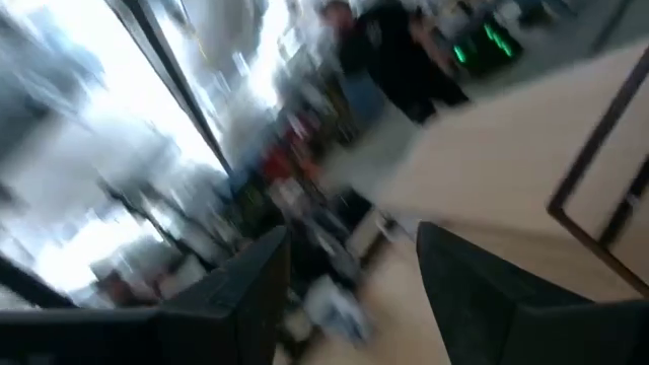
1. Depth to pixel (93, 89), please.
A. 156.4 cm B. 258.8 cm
B
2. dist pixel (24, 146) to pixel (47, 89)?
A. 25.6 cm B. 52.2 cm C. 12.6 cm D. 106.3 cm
B
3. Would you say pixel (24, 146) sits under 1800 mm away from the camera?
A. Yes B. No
B
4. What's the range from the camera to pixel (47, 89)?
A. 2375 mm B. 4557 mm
A
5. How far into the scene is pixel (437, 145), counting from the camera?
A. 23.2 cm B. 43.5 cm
B
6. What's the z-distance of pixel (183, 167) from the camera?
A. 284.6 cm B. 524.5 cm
A
